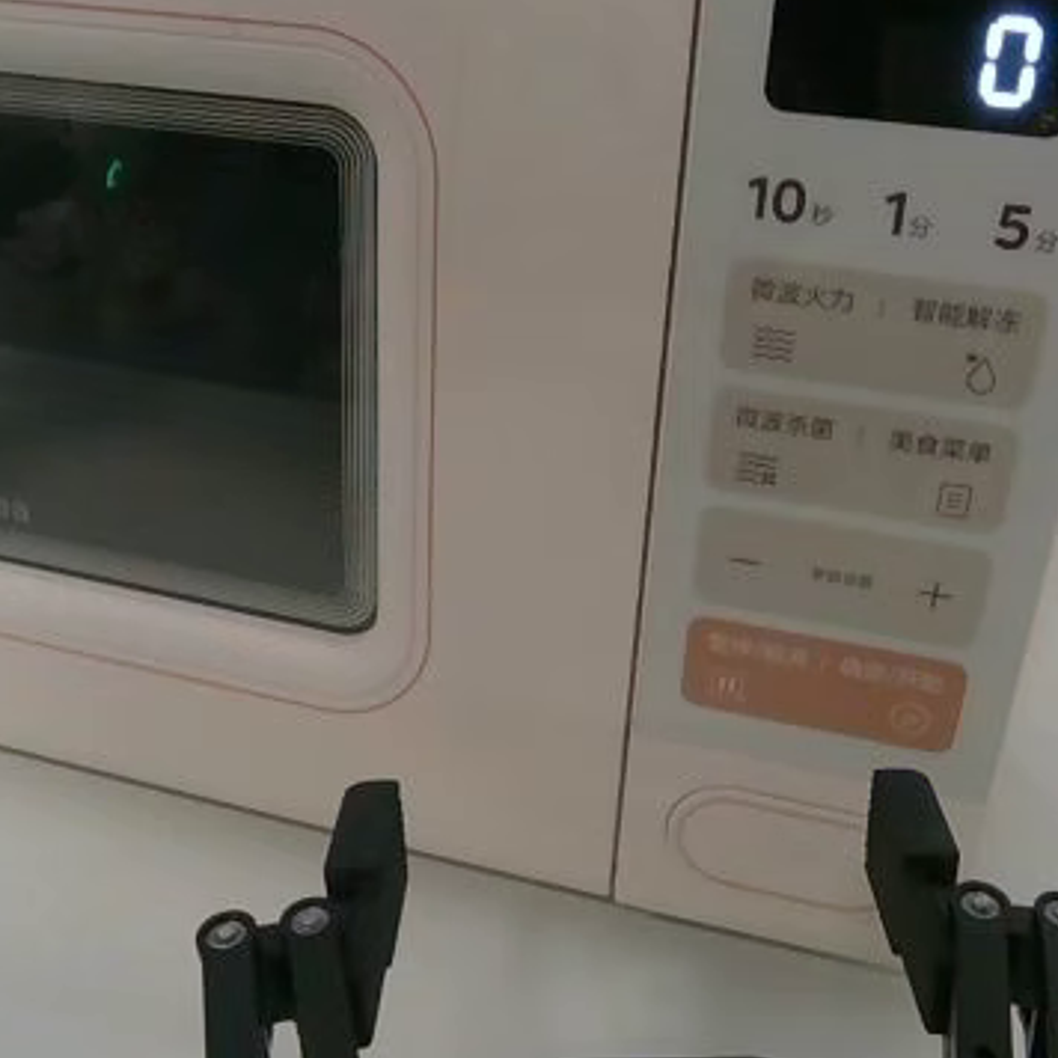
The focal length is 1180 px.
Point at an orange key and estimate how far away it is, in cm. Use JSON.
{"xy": [821, 679], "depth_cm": 25.2}
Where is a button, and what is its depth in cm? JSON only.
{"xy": [777, 839], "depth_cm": 26.9}
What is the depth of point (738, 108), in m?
0.214
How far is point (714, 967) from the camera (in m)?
0.292
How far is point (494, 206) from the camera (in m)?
0.234
